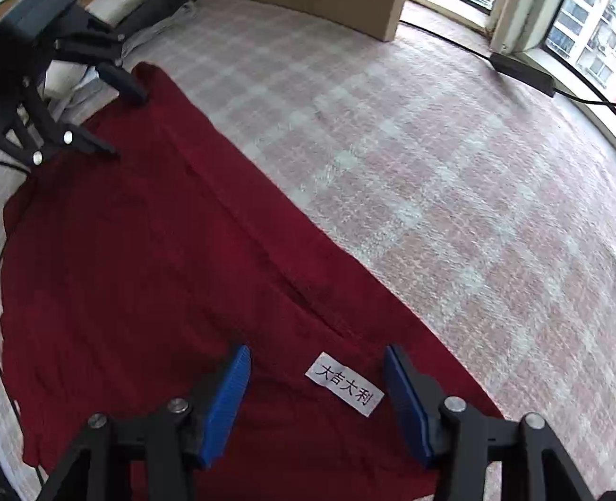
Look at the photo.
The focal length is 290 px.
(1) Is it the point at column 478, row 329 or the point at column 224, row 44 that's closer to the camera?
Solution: point at column 478, row 329
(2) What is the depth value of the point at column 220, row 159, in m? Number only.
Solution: 0.170
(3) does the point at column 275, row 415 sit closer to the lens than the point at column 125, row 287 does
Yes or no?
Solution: yes
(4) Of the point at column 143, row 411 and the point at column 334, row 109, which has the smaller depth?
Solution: point at column 143, row 411
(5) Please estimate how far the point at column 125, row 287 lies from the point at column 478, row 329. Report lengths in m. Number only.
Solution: 0.196
